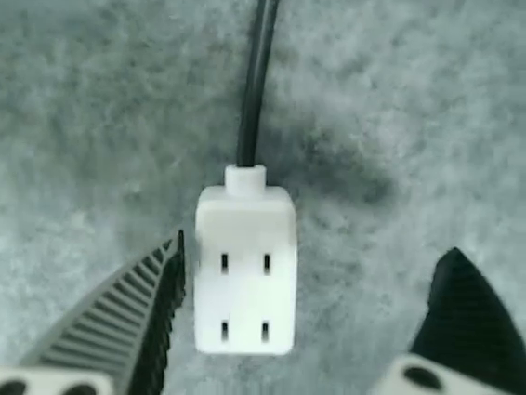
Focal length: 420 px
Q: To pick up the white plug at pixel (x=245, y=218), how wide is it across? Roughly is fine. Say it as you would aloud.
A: One inch.
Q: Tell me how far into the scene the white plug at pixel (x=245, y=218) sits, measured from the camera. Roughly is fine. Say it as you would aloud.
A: Five inches.
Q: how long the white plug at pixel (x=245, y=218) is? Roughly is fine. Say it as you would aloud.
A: Two inches.
